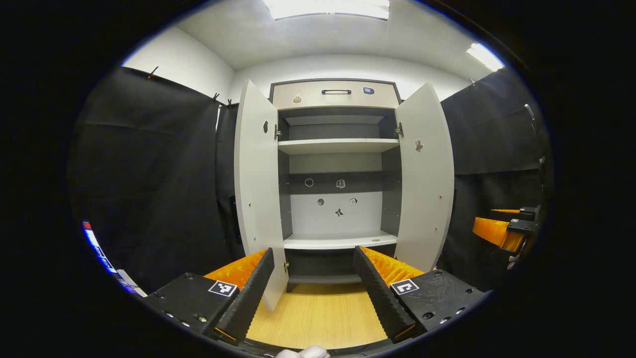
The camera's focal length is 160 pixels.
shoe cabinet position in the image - (338, 169)
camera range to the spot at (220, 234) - 0.92 m
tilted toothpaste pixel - not in this picture
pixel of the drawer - (335, 94)
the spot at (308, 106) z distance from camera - 0.52 m
